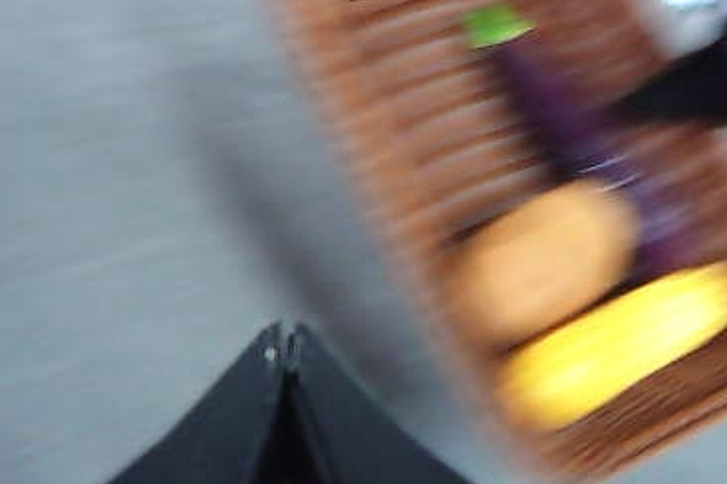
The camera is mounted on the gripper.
Panning which way, right or left, would be a mistake if you want the purple eggplant @ x=577, y=135 centred in the shot?
A: left
B: right
A

To move the potato @ x=555, y=254 farther from the middle of the picture, which way would it have to go, left or right?
A: right
B: left
A

If y counts upward from the bottom of the image, does max(y of the purple eggplant @ x=577, y=135, y of the yellow corn cob @ x=577, y=367) equal the y of the purple eggplant @ x=577, y=135?
A: yes
B: no
A

